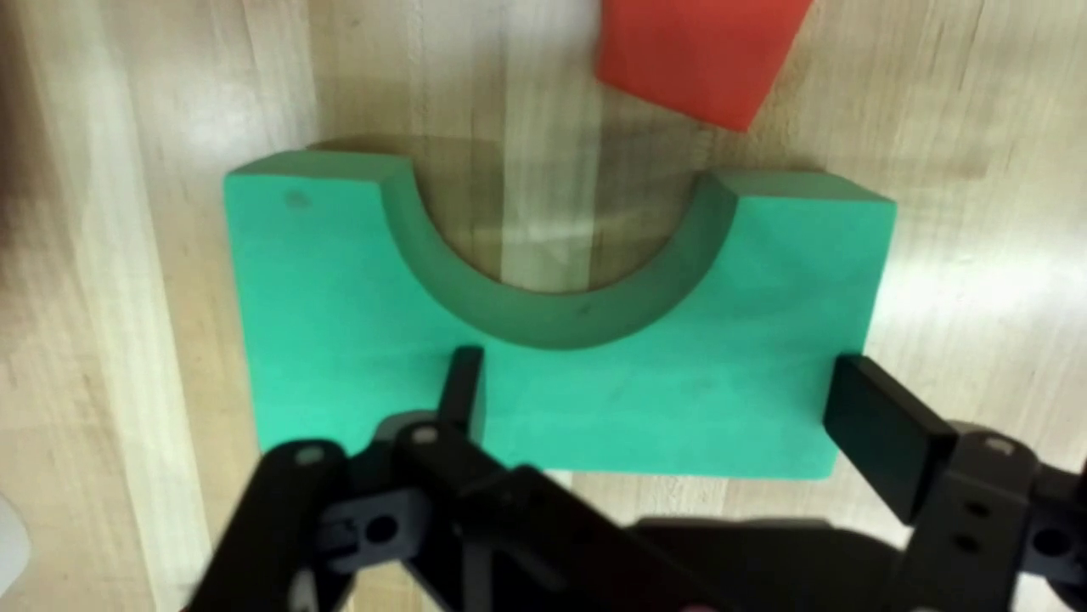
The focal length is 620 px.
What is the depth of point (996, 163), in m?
0.17
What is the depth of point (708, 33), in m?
0.13
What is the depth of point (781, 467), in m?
0.17
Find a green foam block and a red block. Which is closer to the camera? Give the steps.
Green foam block: pixel (658, 375), depth ≈ 15.9 cm
Red block: pixel (692, 52), depth ≈ 12.9 cm
Comparison: 12.9 < 15.9
Closer to the camera: red block
